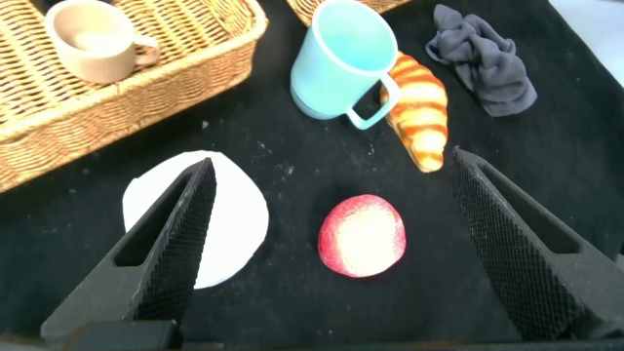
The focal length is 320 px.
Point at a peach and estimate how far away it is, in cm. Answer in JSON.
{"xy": [363, 235], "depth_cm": 24.1}
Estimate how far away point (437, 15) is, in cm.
45.0
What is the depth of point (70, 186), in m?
0.240
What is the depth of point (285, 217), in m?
0.284
